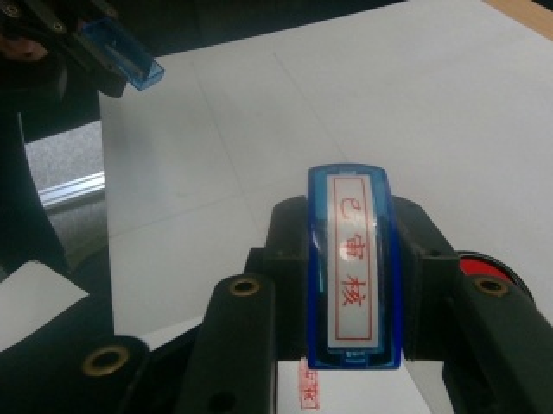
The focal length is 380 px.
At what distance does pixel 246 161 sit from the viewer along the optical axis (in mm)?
332

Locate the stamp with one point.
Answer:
[351, 259]

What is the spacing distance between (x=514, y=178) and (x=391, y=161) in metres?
0.10

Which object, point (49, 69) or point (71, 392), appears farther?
point (49, 69)

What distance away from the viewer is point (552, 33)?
435 millimetres

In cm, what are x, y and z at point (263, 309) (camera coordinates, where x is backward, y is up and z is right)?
(-6.3, -1.7, -0.2)

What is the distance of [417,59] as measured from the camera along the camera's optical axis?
40.3 cm

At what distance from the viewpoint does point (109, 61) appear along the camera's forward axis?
0.25 m

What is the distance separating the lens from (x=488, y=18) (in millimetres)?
443

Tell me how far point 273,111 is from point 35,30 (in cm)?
19.4

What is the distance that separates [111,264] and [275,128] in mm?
181

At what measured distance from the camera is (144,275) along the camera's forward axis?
0.890 feet

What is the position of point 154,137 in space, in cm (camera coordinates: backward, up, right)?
(-36.6, 6.6, -11.4)

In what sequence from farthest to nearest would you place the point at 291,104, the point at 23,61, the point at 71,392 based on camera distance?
the point at 291,104 → the point at 23,61 → the point at 71,392

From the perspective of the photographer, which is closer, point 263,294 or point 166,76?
point 263,294

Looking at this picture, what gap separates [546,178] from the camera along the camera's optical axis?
0.28 meters

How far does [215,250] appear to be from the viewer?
0.909ft

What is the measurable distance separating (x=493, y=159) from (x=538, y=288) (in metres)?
0.12

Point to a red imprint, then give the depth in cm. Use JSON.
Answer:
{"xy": [310, 390], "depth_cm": 20.8}
